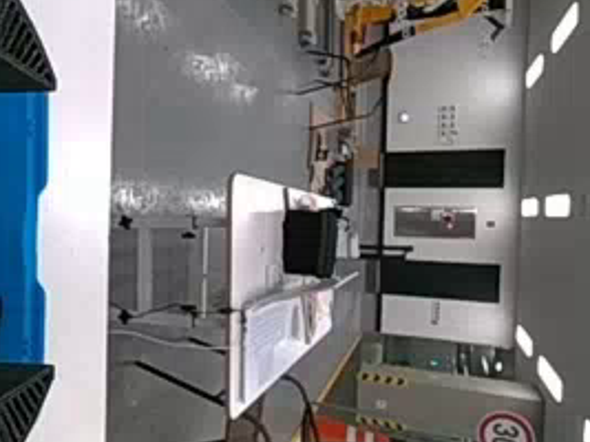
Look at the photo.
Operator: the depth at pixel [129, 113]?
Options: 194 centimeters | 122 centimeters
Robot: 194 centimeters
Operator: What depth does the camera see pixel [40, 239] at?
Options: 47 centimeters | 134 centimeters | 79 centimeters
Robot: 47 centimeters
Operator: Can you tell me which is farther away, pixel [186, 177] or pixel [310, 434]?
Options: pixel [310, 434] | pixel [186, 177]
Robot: pixel [310, 434]
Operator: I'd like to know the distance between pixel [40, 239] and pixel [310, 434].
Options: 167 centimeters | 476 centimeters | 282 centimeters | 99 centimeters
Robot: 476 centimeters
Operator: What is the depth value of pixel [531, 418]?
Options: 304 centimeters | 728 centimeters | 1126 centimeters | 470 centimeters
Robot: 728 centimeters
